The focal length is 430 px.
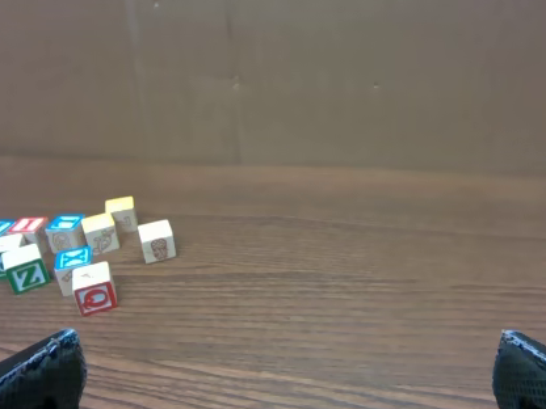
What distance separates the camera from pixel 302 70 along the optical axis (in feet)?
1.868

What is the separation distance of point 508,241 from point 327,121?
0.280m

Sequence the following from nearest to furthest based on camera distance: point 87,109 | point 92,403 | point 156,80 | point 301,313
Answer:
point 92,403
point 301,313
point 156,80
point 87,109

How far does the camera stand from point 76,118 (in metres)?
0.668

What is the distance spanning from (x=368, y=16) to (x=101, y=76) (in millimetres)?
388

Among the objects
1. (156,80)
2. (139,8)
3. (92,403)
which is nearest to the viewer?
(92,403)

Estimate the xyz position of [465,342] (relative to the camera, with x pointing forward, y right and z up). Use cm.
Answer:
(32.2, 14.8, -10.6)

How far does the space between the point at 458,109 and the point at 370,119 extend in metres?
0.115

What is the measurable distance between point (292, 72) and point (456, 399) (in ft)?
1.434

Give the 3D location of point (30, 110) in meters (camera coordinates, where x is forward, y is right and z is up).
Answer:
(0.678, -0.381, 0.148)

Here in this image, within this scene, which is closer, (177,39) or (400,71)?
(400,71)

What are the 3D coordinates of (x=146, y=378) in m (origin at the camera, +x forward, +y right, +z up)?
(0.308, -0.090, -0.125)

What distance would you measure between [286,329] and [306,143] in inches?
13.11

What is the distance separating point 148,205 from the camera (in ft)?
1.782

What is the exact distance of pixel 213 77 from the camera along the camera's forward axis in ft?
1.959

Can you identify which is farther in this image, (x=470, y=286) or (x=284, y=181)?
(x=284, y=181)

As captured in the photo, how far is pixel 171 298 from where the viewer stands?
1.260ft

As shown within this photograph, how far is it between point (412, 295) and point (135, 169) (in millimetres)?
451

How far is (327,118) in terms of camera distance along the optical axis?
593mm

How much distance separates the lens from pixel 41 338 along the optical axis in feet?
1.140

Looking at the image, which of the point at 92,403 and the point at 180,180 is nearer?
the point at 92,403

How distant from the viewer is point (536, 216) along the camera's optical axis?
48.1 cm

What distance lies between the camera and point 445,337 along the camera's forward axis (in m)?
0.328
